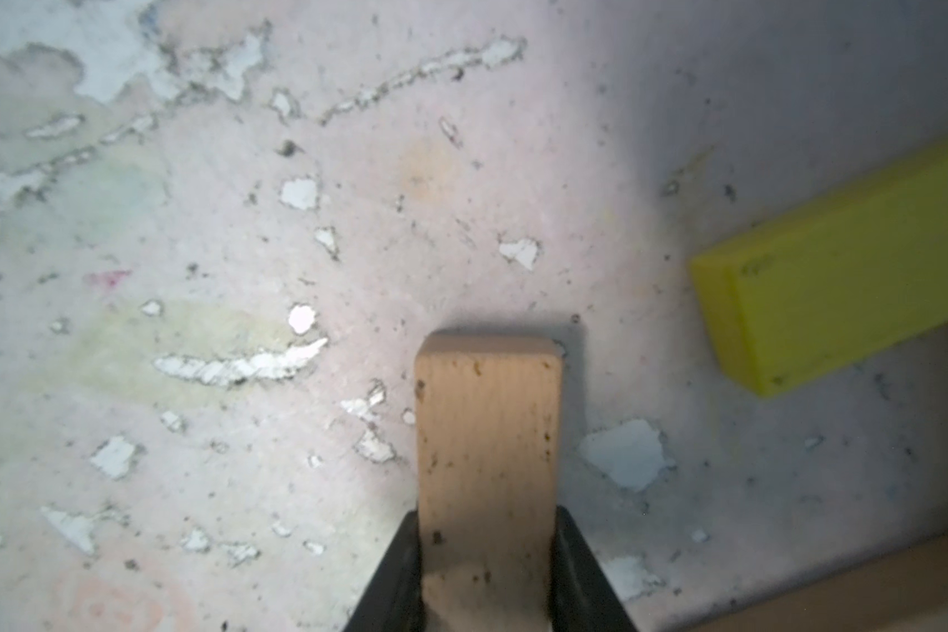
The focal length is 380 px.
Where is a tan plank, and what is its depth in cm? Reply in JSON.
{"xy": [488, 380], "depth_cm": 7.3}
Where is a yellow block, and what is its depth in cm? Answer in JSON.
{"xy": [880, 261], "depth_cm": 6.9}
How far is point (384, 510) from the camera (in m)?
0.095
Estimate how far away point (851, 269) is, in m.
0.069
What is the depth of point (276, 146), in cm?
7.9
